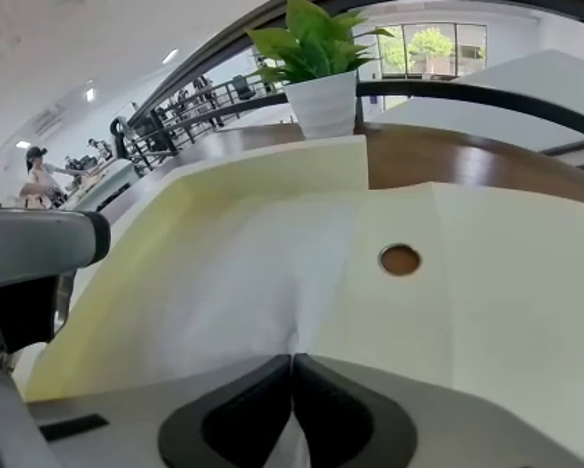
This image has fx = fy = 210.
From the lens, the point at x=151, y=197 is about 18.7 centimeters away.
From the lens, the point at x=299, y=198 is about 20.4 centimeters away.
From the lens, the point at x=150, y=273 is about 16.7 centimeters away.
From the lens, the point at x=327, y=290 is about 13.0 centimeters away.
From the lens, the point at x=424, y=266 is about 12.2 centimeters away.
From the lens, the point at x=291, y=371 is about 9.1 centimeters away.
